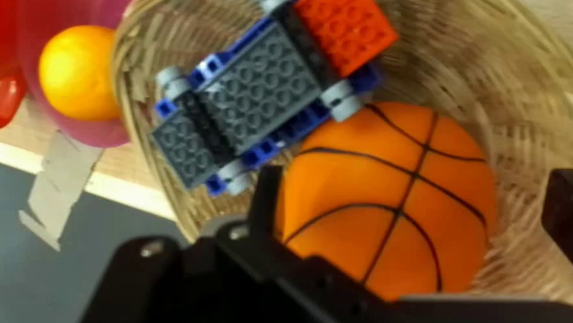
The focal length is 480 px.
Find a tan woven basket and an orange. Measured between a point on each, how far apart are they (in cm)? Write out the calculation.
Tan woven basket: pixel (479, 64), depth ≈ 18.6 cm
Orange: pixel (74, 66), depth ≈ 25.1 cm
Difference in the image plane ≈ 19.2 cm
Depth difference = 25.1 - 18.6 = 6.5 cm
Total distance = √(difference in the image plane² + depth difference²) = √(19.2² + 6.5²) = 20.3 cm
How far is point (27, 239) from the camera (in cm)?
200.1
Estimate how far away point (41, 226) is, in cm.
39.2
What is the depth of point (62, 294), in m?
1.980
